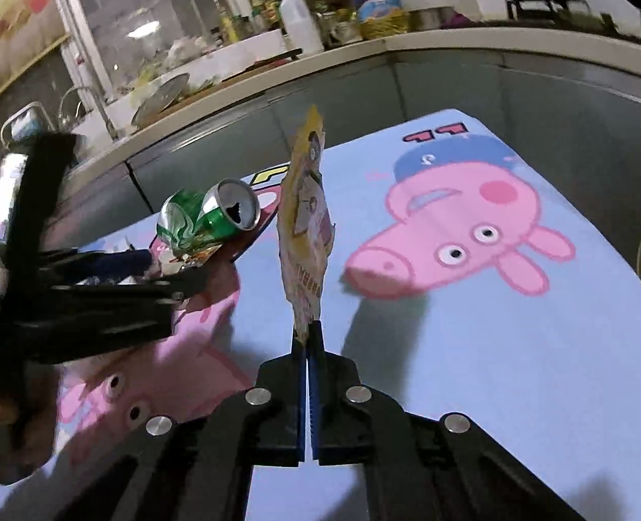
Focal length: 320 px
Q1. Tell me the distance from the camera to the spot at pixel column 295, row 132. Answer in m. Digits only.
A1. 0.778

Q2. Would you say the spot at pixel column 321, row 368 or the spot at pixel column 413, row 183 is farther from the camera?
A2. spot at pixel column 413, row 183

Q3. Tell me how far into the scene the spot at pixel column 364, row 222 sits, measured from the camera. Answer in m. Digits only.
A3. 0.259

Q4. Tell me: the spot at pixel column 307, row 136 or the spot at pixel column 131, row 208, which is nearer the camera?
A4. spot at pixel column 307, row 136

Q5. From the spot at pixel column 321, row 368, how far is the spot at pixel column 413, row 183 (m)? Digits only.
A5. 0.232

